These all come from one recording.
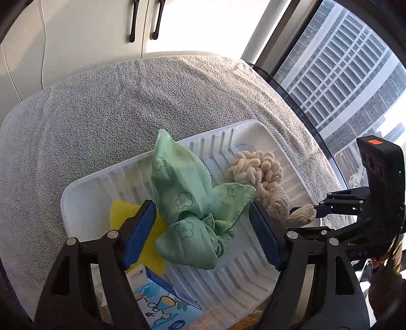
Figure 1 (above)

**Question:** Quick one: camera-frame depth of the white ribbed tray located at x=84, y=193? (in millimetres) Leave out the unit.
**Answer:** 118

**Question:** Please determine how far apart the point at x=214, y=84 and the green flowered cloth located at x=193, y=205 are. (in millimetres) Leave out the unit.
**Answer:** 257

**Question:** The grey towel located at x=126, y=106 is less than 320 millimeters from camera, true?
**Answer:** yes

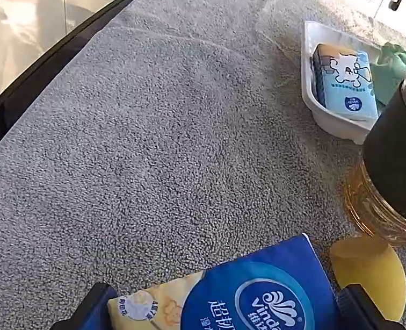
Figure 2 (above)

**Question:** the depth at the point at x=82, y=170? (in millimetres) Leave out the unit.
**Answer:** 211

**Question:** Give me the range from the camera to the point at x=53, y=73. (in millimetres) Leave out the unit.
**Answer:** 277

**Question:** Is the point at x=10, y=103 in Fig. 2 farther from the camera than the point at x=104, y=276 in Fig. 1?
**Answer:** yes

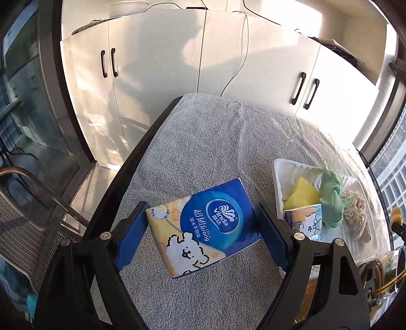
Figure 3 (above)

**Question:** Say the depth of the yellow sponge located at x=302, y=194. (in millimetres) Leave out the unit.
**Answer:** 203

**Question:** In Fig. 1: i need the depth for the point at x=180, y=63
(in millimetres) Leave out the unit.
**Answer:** 290

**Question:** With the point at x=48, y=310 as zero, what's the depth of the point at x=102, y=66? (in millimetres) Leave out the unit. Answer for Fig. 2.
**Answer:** 139

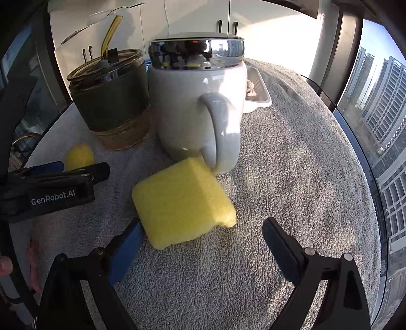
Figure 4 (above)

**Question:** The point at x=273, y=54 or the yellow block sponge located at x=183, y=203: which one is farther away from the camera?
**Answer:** point at x=273, y=54

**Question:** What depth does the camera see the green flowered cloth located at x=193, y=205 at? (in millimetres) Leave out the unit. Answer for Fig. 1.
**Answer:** 109

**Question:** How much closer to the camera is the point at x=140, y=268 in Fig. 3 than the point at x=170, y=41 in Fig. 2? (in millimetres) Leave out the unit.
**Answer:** 178

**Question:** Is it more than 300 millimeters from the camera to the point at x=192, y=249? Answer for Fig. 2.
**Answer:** no

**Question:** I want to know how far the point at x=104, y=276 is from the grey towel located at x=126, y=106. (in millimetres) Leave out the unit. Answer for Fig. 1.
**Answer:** 217

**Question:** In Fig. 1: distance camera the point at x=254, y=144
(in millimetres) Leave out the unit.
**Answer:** 227

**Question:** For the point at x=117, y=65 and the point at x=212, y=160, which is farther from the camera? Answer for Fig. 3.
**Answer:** point at x=117, y=65

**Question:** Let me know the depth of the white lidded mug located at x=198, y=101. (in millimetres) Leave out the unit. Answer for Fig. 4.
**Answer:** 99

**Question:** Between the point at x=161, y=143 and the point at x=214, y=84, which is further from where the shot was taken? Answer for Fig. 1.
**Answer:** point at x=214, y=84

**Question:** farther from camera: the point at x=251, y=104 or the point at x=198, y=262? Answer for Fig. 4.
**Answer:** point at x=251, y=104

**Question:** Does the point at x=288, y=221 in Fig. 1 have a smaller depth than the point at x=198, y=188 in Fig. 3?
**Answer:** yes

